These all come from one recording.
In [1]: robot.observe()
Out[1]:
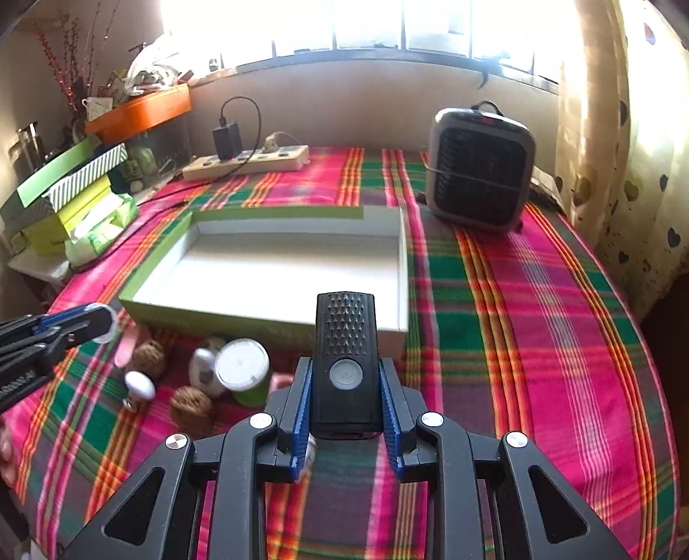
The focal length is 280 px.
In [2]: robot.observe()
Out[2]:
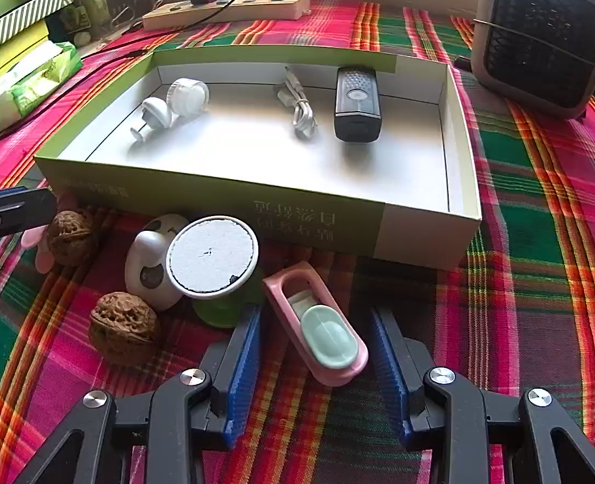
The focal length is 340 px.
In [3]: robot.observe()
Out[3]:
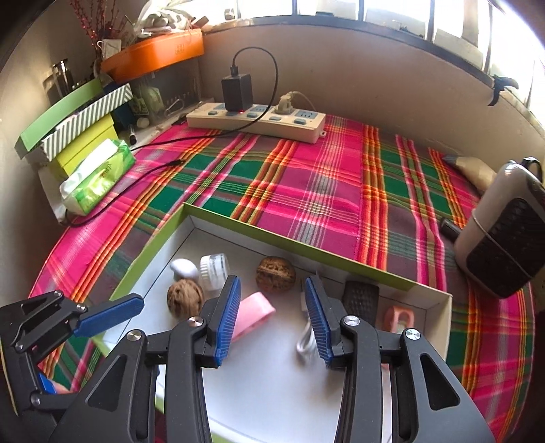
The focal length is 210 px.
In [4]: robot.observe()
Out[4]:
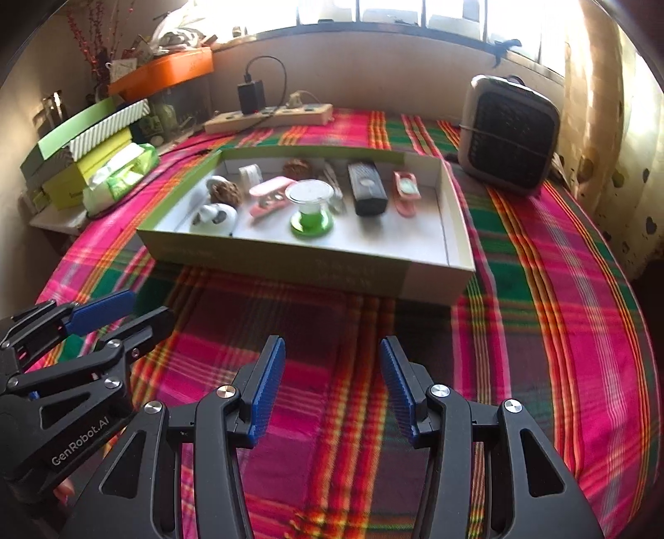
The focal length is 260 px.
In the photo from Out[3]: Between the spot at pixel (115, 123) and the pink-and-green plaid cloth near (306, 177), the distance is 50 cm.
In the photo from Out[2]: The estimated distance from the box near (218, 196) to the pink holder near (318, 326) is 7 cm.
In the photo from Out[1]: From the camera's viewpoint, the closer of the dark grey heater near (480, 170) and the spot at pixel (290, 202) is the dark grey heater near (480, 170).
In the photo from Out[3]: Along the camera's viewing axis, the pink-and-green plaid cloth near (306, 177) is 24 cm out.
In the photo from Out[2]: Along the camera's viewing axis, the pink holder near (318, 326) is 11 cm out.
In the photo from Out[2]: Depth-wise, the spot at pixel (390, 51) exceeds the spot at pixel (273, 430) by 18 cm.
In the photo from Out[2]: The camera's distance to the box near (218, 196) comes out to 13 cm.
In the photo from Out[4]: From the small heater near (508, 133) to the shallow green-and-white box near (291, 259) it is 26 cm.
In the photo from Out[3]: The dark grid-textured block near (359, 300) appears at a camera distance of 13 cm.
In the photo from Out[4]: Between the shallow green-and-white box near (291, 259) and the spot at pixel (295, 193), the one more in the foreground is the shallow green-and-white box near (291, 259).
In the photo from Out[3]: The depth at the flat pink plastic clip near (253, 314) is 13 cm.
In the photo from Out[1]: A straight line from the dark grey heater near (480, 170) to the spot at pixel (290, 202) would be 24 cm long.
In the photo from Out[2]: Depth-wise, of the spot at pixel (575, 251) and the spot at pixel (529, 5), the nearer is the spot at pixel (575, 251).
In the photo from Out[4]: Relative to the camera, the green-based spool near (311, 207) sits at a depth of 18 cm.
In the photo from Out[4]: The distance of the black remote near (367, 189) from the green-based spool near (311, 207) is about 5 cm.
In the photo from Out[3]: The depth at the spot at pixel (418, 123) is 31 cm.
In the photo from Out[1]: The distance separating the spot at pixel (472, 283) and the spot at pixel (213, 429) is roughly 24 cm.
